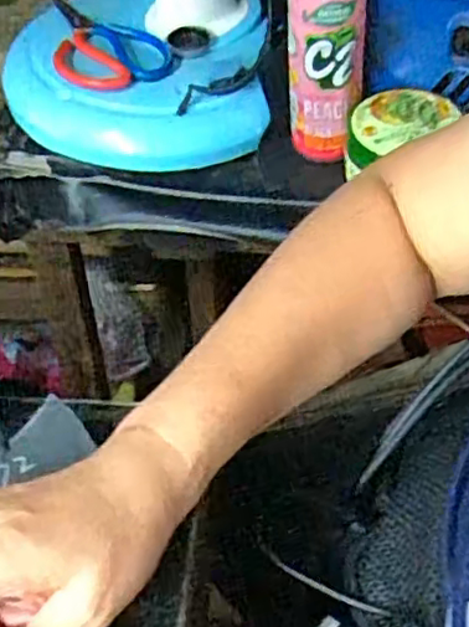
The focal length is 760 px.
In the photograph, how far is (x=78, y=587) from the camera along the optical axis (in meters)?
0.29

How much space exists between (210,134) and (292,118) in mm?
75

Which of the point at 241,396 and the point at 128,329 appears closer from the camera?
the point at 241,396

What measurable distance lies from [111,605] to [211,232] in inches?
16.61

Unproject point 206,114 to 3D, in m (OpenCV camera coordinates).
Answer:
(-0.024, -0.174, 0.654)

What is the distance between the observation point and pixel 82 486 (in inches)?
12.19

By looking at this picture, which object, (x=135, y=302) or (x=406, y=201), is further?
(x=135, y=302)

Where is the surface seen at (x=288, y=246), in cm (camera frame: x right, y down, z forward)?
(2.9, -3.6, 40.7)

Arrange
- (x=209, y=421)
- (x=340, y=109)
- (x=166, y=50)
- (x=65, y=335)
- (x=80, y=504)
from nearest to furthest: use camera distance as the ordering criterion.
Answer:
1. (x=80, y=504)
2. (x=209, y=421)
3. (x=340, y=109)
4. (x=166, y=50)
5. (x=65, y=335)

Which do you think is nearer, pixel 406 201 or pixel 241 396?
pixel 241 396

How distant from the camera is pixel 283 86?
26.39 inches

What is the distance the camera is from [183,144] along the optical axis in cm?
65.2

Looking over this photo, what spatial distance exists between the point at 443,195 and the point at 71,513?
0.23 metres

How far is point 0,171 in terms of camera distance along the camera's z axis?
684 mm

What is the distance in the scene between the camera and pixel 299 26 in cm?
56.7

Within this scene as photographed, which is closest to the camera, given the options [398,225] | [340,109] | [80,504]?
[80,504]

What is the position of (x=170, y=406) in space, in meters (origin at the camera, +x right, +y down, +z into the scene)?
(-0.028, 0.041, 0.341)

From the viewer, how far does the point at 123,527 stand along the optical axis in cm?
29.9

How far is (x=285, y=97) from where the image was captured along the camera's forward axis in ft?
2.21

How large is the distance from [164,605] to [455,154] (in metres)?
0.25

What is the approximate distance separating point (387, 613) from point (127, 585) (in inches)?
5.22

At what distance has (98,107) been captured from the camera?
65.6 centimetres

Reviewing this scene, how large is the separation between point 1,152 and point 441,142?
43.6cm
